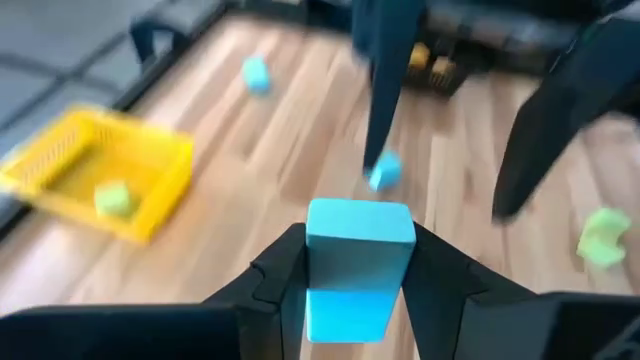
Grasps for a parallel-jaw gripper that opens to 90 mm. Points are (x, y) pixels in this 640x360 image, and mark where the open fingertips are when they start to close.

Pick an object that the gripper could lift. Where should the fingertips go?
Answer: [[239, 78], [272, 74]]

